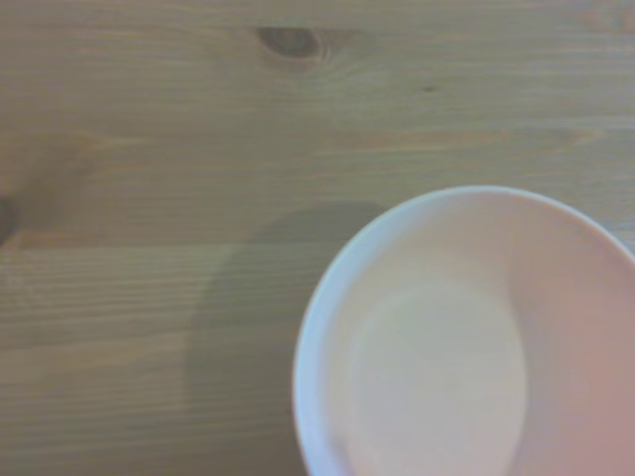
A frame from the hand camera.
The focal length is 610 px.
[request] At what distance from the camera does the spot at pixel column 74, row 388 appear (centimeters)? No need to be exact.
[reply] about 22 cm
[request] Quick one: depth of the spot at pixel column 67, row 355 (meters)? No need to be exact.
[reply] about 0.22 m
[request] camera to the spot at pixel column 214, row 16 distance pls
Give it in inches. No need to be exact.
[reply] about 10 in
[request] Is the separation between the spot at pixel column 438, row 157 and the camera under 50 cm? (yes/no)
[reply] yes
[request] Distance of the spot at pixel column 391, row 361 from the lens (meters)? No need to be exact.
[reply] about 0.23 m
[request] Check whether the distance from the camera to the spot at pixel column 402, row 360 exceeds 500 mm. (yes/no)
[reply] no
